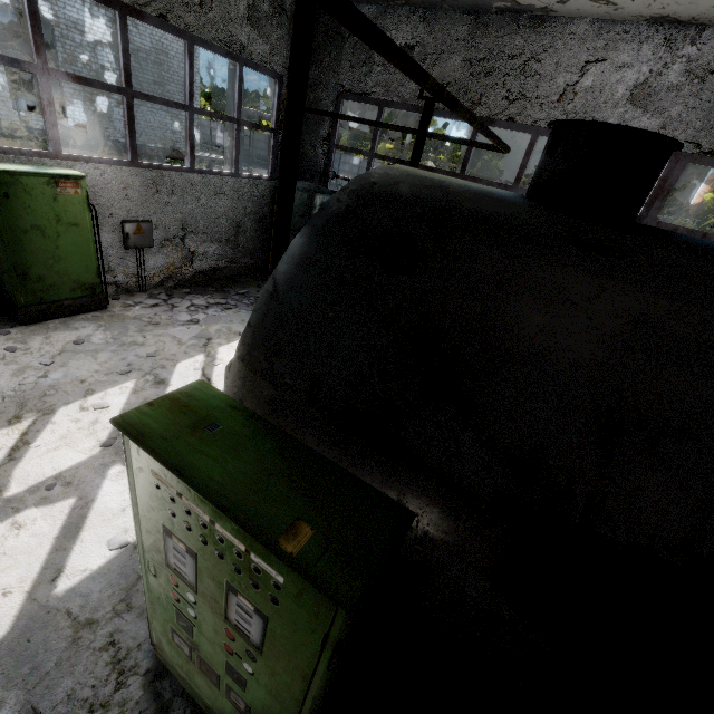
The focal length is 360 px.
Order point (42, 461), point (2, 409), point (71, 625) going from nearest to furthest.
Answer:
point (71, 625)
point (42, 461)
point (2, 409)

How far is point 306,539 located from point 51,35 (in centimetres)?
3441

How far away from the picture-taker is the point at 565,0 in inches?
253

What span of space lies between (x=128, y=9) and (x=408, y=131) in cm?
565

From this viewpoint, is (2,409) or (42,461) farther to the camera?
(2,409)

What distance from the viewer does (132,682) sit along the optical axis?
2.69m

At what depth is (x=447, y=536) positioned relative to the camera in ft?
5.55

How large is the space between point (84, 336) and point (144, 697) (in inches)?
224

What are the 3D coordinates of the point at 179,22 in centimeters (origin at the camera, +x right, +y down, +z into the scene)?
(-336, -631, 674)

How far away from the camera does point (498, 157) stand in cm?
3934

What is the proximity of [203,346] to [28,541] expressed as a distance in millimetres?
4005

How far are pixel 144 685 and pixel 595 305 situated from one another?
3.98 meters

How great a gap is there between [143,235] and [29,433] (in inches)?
195

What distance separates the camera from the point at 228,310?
27.4ft

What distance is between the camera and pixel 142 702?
2611mm

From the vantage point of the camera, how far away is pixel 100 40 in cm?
2378

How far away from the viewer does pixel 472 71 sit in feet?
26.2

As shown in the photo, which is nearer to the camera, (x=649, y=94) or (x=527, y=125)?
(x=649, y=94)

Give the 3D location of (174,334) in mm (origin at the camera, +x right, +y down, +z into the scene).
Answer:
(-3573, -448, 6992)

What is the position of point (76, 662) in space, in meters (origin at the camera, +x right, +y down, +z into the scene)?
(-2.14, 2.33, 2.72)

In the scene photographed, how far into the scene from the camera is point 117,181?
696cm

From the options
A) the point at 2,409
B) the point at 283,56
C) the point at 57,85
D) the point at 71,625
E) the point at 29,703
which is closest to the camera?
the point at 29,703

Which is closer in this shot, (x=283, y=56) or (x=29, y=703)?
(x=29, y=703)
